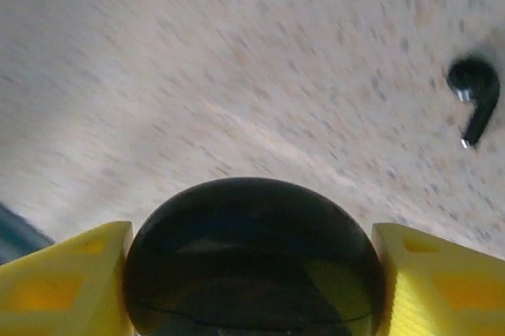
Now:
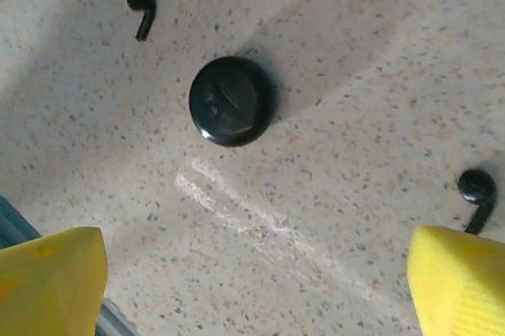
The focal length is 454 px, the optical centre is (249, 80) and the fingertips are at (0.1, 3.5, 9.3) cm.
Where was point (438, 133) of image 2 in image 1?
[414, 15]
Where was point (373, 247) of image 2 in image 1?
[356, 170]
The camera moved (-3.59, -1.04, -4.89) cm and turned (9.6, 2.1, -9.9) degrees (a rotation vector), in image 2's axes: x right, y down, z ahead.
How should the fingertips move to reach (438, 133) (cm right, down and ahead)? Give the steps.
Match in image 1: (414, 15)
Lens distortion: small
Corrected for the turn = (414, 15) rotated by (-9.6, -2.1, 9.9) degrees = (397, 119)
Parallax in x = 397 − 438 = -41 px
Pixels from centre = 397 − 249 = 148 px
Depth = (focal length × move right − pixels from centre × move ahead) / parallax = (454 × (-3.59) − 148 × (-4.89)) / (-41) = (-1629.86 − (-723.72)) / (-41) = -906.14 / (-41) = 22.1 cm
Right of the camera = (x − centre x) × depth / focal length = (438 − 249) × 22.1 / 454 = 9.2 cm
Down from the camera = (y − centre y) × depth / focal length = (133 − 80) × 22.1 / 454 = 2.6 cm
Offset = (right, down, depth) − fingertips = (9.2, 2.6, 22.1) − (0.1, 3.5, 9.3) = (9.1, -0.9, 12.8) cm
If I closed now, would that point be between the fingertips? no
